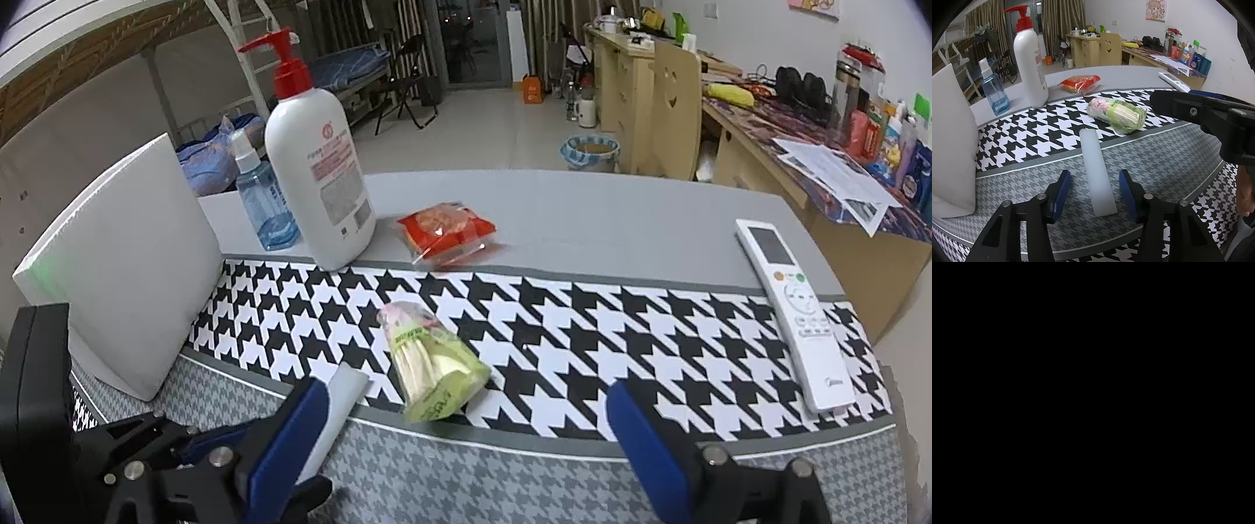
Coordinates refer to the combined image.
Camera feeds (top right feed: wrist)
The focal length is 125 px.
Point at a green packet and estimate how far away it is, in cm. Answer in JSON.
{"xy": [1119, 114], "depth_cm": 15.2}
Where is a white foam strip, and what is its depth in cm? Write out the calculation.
Position in the image: (1097, 171)
Edge pixels: (1086, 174), (1106, 169)
Span in pixels = √((1106 − 1086)² + (174 − 169)²) = 21 px
Real span ≈ 2.1 cm
Depth = focal length × real span ÷ span in pixels = 125 × 2.1 ÷ 21 = 12.5 cm
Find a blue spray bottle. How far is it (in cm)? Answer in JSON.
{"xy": [992, 93], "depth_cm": 16.8}
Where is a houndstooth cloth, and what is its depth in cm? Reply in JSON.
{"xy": [1164, 161], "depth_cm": 14.3}
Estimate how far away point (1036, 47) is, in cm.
13.8
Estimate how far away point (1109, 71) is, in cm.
31.9
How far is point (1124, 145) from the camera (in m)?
0.161
